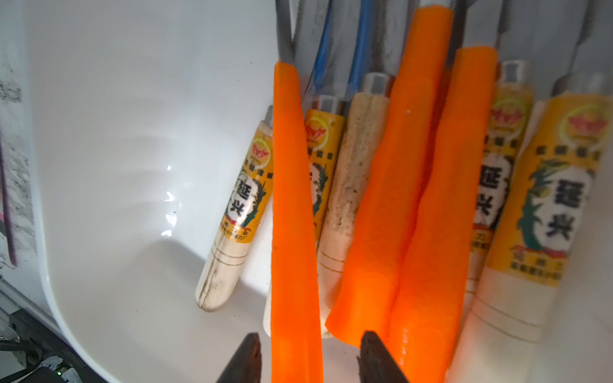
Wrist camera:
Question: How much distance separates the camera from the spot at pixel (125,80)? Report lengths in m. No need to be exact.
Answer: around 0.14 m

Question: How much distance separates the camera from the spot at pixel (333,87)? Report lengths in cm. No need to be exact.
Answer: around 13 cm

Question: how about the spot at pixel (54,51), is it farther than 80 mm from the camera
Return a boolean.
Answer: true

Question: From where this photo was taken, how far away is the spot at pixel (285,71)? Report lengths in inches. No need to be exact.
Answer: around 5 in

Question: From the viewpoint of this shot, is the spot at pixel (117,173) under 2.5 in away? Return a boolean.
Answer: false

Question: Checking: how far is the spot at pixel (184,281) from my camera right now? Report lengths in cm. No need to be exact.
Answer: around 19 cm

